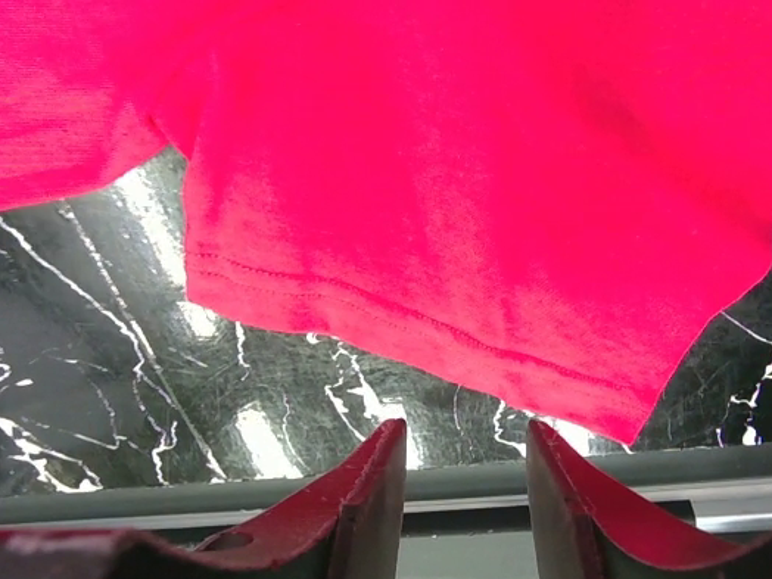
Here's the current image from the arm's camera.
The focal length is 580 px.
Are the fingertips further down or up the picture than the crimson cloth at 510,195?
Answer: Down
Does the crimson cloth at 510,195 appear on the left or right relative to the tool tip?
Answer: Right
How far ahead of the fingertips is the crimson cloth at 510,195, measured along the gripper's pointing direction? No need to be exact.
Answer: Approximately 64 millimeters
